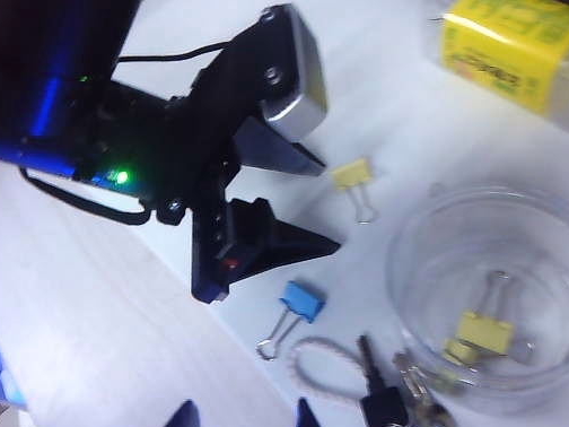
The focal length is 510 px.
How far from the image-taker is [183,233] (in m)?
0.379

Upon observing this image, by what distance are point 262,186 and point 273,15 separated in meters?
0.157

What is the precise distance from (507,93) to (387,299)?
0.162m

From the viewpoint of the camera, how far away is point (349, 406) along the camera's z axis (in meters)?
0.281

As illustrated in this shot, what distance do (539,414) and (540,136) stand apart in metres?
0.176

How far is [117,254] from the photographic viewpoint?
1.500ft

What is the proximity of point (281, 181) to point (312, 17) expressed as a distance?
0.582 feet

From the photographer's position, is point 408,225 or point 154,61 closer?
point 408,225

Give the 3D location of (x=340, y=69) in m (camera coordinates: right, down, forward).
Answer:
(0.046, -0.118, 0.419)

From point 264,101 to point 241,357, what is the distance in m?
0.216

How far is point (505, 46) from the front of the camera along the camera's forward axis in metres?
0.316

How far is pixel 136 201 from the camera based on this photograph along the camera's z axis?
16.06 inches

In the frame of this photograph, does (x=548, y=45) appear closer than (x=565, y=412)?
No

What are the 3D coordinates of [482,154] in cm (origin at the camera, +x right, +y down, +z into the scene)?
(13.2, -4.0, 34.0)

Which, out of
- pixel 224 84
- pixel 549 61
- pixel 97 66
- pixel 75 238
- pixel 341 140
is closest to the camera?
pixel 97 66

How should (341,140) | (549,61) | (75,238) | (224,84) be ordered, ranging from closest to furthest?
(224,84)
(549,61)
(341,140)
(75,238)

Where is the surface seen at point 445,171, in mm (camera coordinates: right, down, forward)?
(108, -28, 342)

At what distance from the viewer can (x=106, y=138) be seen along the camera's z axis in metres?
0.251

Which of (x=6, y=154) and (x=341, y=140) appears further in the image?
(x=341, y=140)

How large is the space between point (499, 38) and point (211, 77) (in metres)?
0.184

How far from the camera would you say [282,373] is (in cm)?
30.3

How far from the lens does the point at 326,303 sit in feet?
1.041

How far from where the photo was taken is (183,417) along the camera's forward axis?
0.089m
